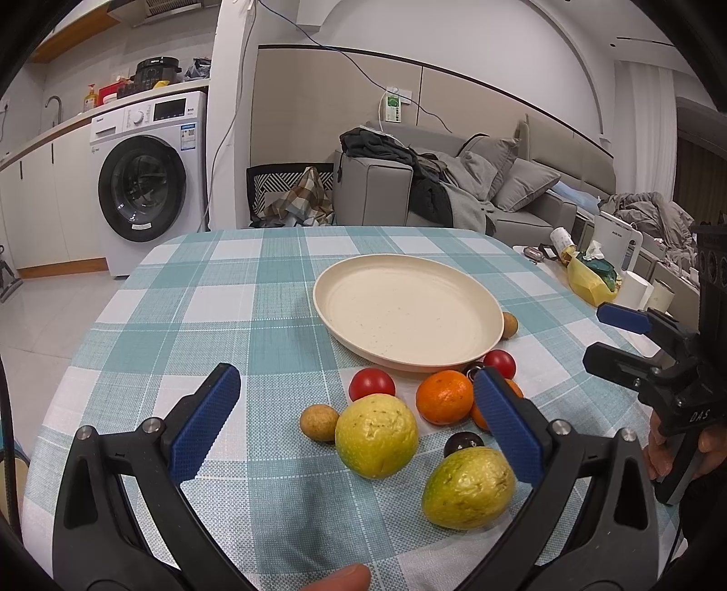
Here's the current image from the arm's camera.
### Distance of the yellow-green fruit at x=376, y=437 from the lens? [centimeters] Round it. Tell me briefly.
Maybe 12 cm.

### Please tell me whether point x=123, y=239 or point x=204, y=294 is farther from the camera. Tell me briefly.
Point x=123, y=239, I'd say.

### Judging by depth only, is point x=555, y=180 nearer to the viewer than point x=199, y=124? (yes/no)
no

### what is distance of point x=483, y=211 to the camera
[centimeters] Round it. Tell me briefly.
Depth: 112 cm.

### How far away from the viewer does point x=354, y=217 sit? [centimeters] Round it. Tell me briefly.
Maybe 117 cm.

### What's the length of the vector from the yellow-green fruit at x=376, y=437 to point x=123, y=239? [centimeters] Round it. Tell me briefly.
About 141 cm, straight-line.

### How far away from the viewer does point x=395, y=62 sit? [centimeters] Round it. Tell me briefly.
131 cm or so.

